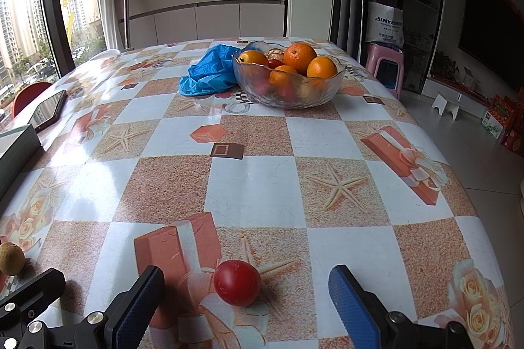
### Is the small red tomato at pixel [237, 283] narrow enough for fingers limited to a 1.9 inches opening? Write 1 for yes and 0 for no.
1

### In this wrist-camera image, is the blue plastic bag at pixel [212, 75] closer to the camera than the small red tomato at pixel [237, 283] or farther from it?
farther

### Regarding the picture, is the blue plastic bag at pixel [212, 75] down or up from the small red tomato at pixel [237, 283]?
up

